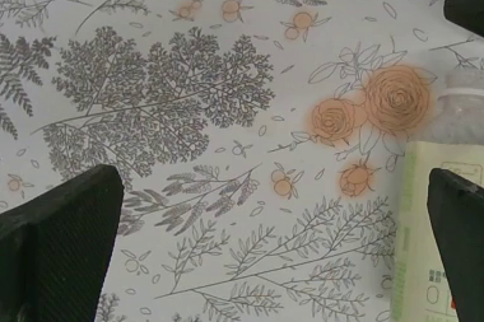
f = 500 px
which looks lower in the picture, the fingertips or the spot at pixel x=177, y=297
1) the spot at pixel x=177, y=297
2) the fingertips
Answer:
1
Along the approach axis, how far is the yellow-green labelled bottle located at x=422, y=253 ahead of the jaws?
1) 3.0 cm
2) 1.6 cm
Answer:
1
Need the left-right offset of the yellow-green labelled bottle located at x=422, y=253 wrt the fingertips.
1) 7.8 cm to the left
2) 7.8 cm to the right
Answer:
2
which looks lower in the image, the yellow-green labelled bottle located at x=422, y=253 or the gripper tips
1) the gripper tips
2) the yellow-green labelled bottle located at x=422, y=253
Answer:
2
